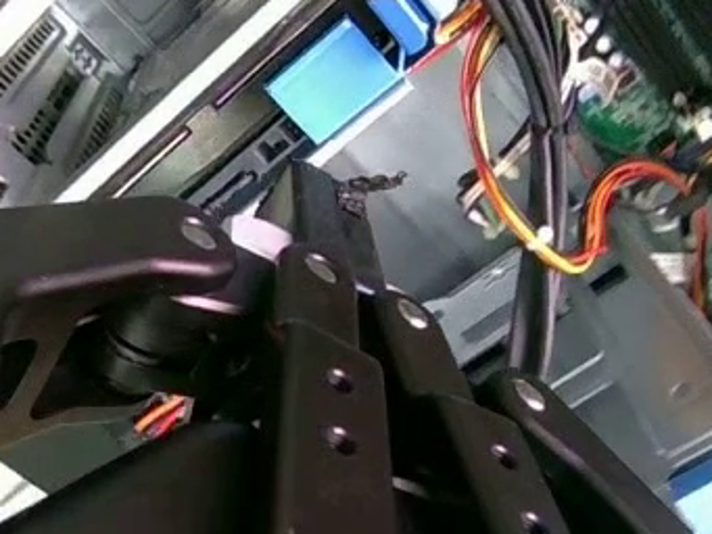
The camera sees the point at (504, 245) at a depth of forty-one centimetres.
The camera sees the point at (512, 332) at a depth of thirty-one centimetres.
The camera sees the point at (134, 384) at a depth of eleven centimetres.
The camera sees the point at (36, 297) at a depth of nine centimetres.
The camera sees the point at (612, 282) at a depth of thirty-five centimetres.
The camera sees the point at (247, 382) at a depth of ten centimetres.
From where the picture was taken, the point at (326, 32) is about nineteen centimetres away.
